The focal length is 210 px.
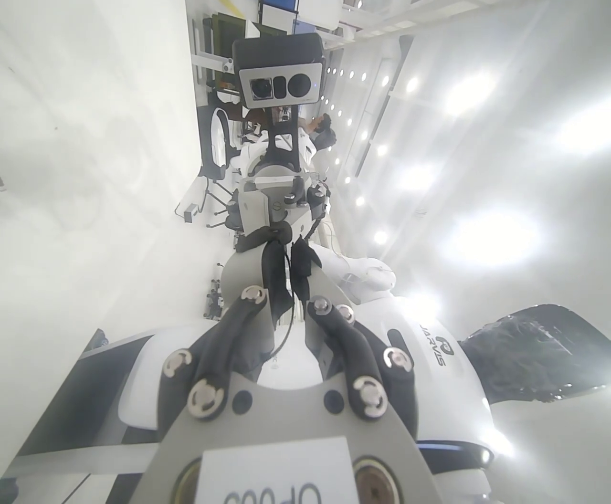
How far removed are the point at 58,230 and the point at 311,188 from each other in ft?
0.888

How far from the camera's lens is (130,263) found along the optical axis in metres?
0.356

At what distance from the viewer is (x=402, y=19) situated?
15.250ft

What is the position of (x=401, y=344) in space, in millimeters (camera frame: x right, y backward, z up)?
(193, -380, -169)

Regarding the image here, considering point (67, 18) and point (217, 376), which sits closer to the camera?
point (217, 376)

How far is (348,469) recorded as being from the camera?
0.045m

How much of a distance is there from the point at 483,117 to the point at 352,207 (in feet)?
10.296

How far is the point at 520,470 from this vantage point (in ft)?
8.789

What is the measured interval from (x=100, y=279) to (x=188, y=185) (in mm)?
363

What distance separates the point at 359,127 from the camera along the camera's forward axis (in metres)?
5.875

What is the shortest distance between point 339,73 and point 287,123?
770.0cm

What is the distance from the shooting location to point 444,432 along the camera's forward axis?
0.313 meters

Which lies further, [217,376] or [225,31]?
[225,31]

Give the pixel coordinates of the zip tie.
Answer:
[293,305]

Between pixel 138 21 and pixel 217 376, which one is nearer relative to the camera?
pixel 217 376

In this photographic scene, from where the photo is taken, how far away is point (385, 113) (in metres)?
5.368

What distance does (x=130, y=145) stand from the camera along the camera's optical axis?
328mm

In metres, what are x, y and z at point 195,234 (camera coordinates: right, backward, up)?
(-1.256, -2.725, 0.210)
